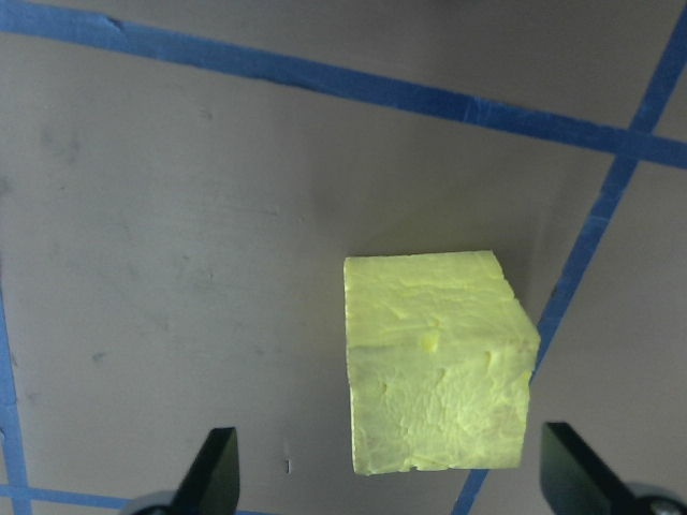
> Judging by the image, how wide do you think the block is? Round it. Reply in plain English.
Something like 2 in.
